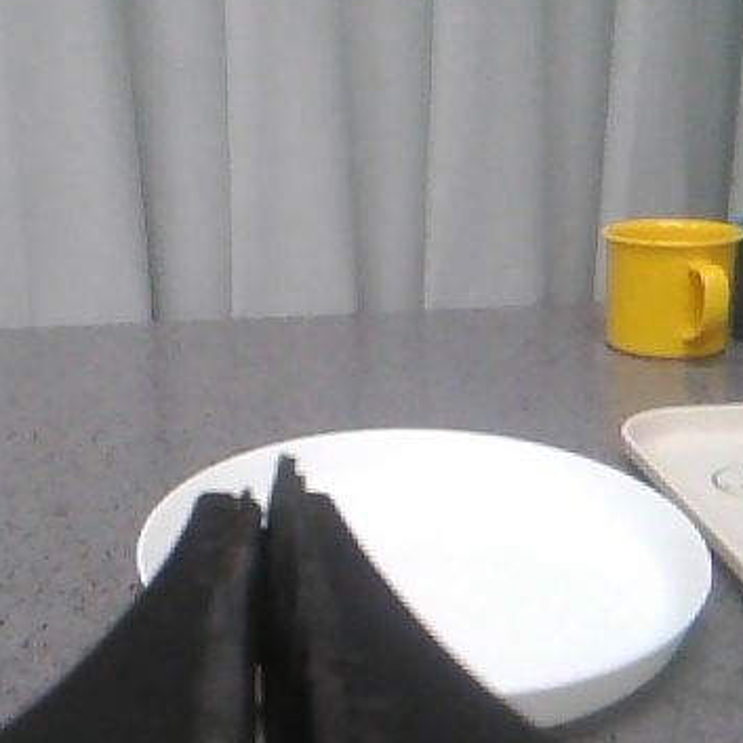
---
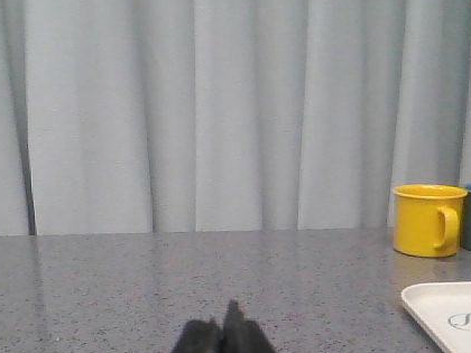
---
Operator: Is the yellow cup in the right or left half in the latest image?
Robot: Right.
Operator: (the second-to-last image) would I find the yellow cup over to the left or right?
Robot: Right.
